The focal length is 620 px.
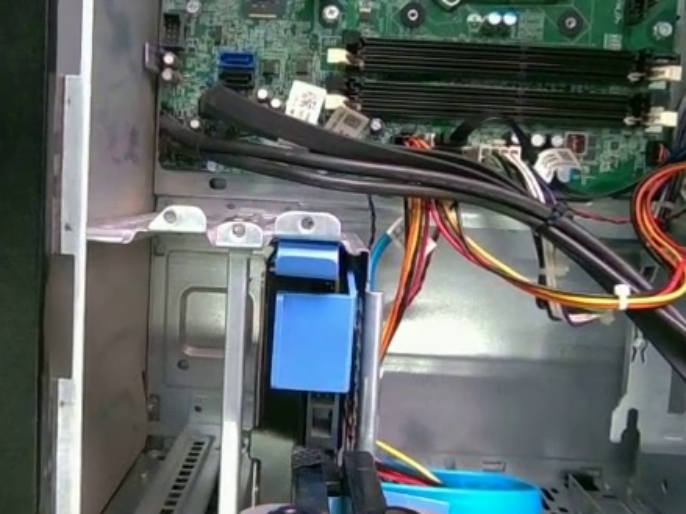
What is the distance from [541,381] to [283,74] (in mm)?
207

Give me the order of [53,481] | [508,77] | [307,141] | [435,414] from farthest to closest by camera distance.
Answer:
[435,414]
[508,77]
[307,141]
[53,481]

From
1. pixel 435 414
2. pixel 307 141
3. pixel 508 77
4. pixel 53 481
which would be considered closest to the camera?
pixel 53 481

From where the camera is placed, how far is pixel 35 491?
15.0 centimetres

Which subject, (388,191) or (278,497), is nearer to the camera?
(278,497)

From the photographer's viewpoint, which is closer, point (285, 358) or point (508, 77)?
point (285, 358)

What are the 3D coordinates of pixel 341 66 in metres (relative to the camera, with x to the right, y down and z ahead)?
(-0.001, -0.089, 0.287)

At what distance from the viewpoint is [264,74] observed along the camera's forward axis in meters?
0.294

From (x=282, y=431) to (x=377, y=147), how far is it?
4.43 inches

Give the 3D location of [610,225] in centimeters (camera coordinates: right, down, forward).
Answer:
(13.2, -1.6, 31.5)

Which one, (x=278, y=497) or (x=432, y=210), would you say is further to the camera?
(x=432, y=210)

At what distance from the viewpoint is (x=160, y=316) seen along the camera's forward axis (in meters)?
0.317

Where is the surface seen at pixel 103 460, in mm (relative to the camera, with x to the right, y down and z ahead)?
(-94, 80, 239)

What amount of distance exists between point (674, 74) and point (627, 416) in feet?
0.503

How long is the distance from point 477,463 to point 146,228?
24.4 centimetres

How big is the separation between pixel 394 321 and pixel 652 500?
169 millimetres

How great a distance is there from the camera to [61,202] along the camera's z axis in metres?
0.149

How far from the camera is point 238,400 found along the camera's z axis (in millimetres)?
169

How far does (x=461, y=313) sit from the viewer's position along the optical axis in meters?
0.329

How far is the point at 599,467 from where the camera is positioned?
1.118 feet

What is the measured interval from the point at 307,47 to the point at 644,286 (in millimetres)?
180

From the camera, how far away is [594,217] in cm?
31.1

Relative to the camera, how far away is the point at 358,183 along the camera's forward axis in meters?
0.231
